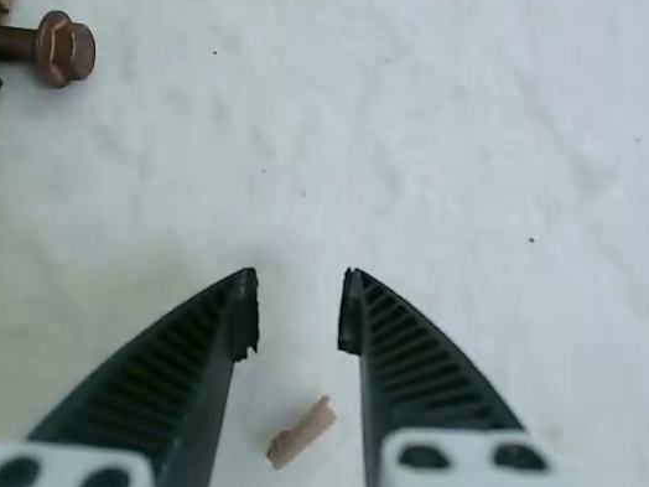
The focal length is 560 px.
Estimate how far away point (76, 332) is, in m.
0.148
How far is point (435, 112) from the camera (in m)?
0.172
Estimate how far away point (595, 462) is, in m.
0.150
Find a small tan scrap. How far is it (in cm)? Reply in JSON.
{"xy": [301, 434], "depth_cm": 14.3}
